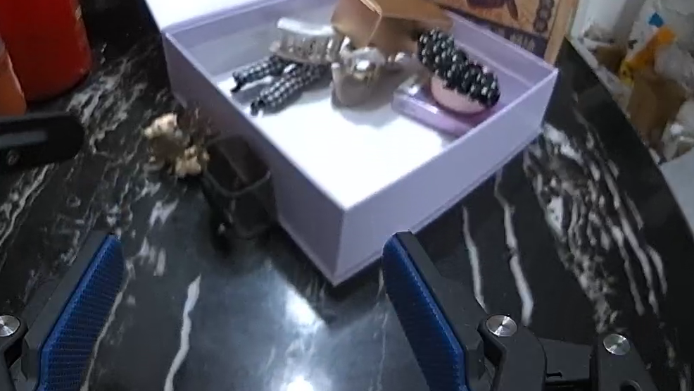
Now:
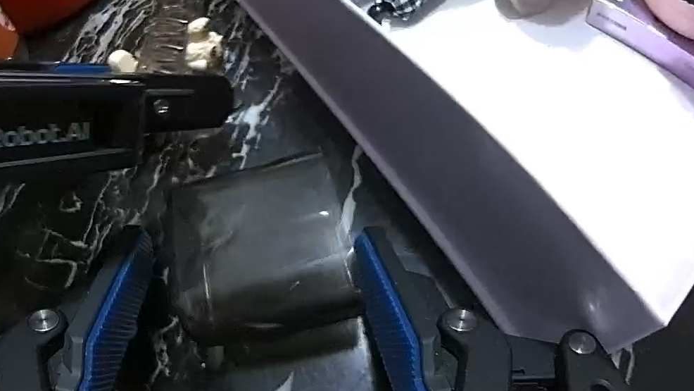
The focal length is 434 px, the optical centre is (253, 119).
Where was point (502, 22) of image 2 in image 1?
[332, 111]
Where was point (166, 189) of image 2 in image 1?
[131, 194]
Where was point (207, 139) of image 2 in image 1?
[155, 170]
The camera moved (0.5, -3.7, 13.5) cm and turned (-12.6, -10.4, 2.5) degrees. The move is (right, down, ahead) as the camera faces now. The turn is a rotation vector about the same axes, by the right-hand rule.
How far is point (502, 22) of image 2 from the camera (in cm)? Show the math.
Match in image 1: (332, 111)
Lens distortion: too large to triangulate
Depth by eye ~ 17.1 cm
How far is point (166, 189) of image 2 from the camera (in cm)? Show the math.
Match in image 1: (131, 194)
Lens distortion: small
With the camera's turn undone = (131, 194) rotated by (12.6, 10.4, -2.5) degrees = (215, 100)
Shift in y = 100 - 189 = -89 px
Pixels from centre = 100 - 119 = -19 px
Depth = (focal length * move down - pixels from centre * move ahead) / shift = (434 * (-3.7) - (-19) * 13.5) / (-89) = (-1605.8 - (-256.5)) / (-89) = -1349.3 / (-89) = 15.2 cm
